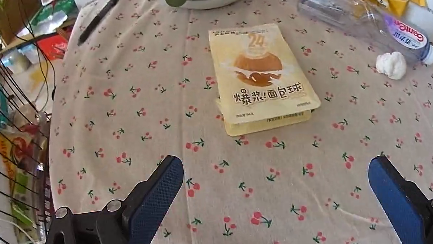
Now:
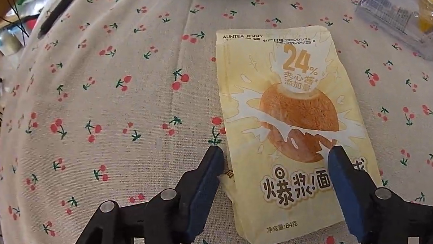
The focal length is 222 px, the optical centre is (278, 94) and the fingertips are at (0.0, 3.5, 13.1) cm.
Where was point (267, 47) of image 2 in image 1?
[238, 38]
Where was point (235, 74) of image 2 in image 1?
[221, 53]
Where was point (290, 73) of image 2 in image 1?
[252, 48]
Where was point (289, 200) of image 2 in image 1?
[248, 102]
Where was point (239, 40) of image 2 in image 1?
[222, 35]
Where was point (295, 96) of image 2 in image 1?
[255, 57]
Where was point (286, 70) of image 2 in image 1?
[250, 47]
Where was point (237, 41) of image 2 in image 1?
[221, 36]
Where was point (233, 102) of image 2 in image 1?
[220, 66]
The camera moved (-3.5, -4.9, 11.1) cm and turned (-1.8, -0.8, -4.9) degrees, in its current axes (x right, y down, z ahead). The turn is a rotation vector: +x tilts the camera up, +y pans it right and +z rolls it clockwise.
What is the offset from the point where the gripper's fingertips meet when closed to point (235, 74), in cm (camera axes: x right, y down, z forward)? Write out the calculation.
Match in image 1: (221, 53)
Lens distortion: small
Without the rotation = (221, 53) rotated by (1.8, 0.8, 4.9) degrees = (228, 41)
Shift in y = 41 - 74 = -33 px
Pixels from centre = 41 - 94 = -53 px
Depth = (focal length * move down - pixels from centre * move ahead) / shift = (222 * (-4.9) - (-53) * 11.1) / (-33) = (-1087.8 - (-588.3)) / (-33) = -499.5 / (-33) = 15.1 cm
Right of the camera = (x - centre x) * depth / focal length = (235 - 278) * 15.1 / 222 = -2.9 cm
Down from the camera = (y - centre y) * depth / focal length = (74 - 94) * 15.1 / 222 = -1.4 cm
From the fingertips = (right, down, depth) - fingertips = (-2.9, -1.4, 15.1) - (0.0, 3.5, 13.1) = (-2.9, -4.9, 2.0) cm
Is that point where the fingertips would close? no
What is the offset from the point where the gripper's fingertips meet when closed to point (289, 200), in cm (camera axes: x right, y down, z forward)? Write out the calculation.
Match in image 1: (248, 102)
Lens distortion: too large to triangulate
Estimated depth: about 10.8 cm
Right of the camera: about 0.6 cm
Down from the camera: about 5.6 cm
From the fingertips = (right, down, depth) - fingertips = (0.6, 5.6, 10.8) - (0.0, 3.5, 13.1) = (0.6, 2.1, -2.3) cm
Is that point where the fingertips would close? maybe
